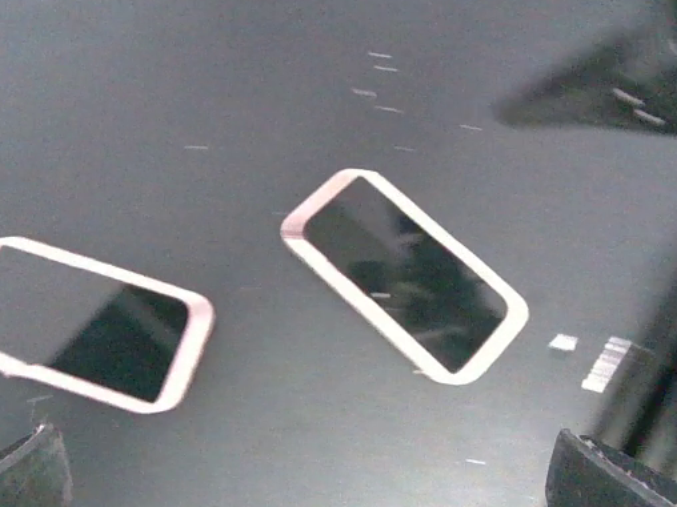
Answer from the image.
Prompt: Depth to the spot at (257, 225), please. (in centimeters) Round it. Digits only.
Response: 36

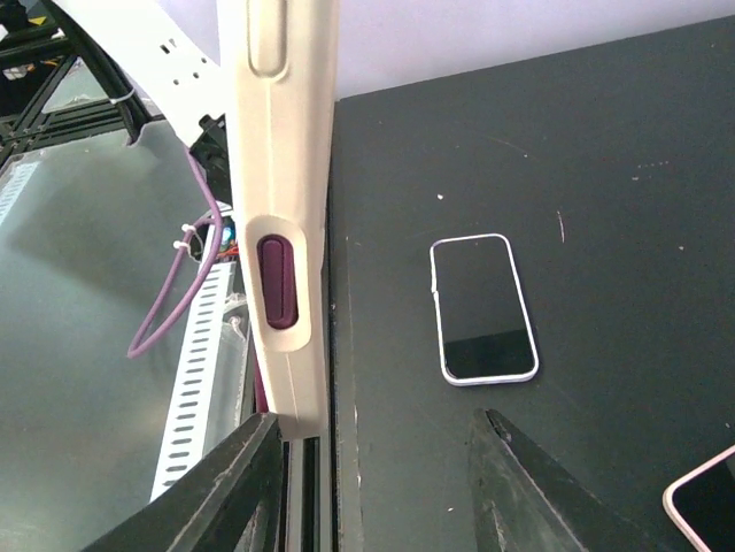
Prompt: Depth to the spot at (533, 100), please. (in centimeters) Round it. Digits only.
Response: 58

